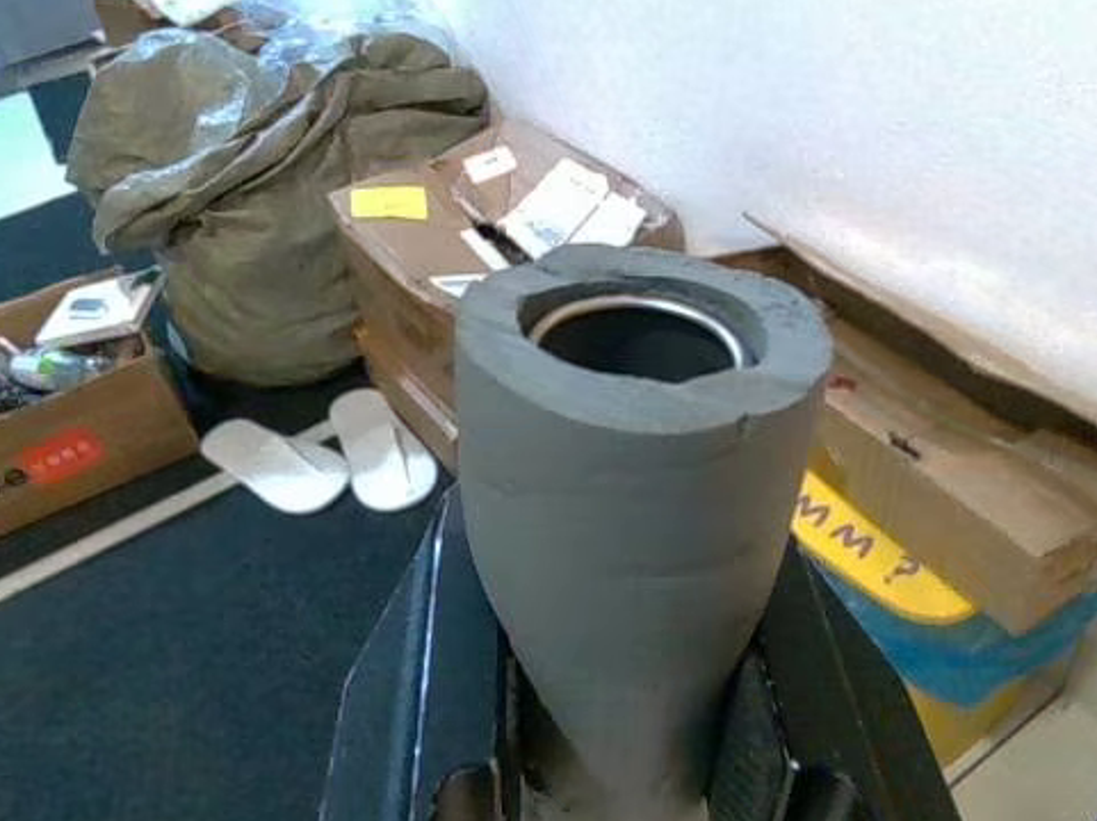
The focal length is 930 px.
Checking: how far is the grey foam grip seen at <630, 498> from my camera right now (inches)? Maybe 2.3 inches.
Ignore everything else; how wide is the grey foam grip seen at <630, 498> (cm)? 2.3 centimeters
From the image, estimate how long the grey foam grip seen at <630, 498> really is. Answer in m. Probably 0.050 meters.
